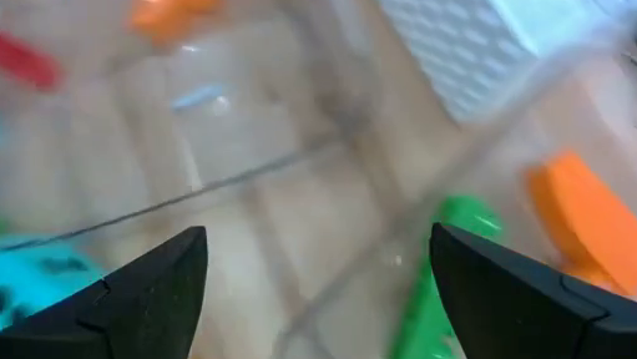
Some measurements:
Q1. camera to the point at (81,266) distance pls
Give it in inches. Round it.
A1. Around 12 in.

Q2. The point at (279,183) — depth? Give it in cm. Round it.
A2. Around 32 cm.

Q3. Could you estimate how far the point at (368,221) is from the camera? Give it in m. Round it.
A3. Around 0.31 m.

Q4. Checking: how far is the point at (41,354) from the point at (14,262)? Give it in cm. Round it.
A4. Around 26 cm.

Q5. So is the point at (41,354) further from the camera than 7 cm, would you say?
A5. No.

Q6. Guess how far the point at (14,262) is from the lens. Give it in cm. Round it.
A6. Around 24 cm.

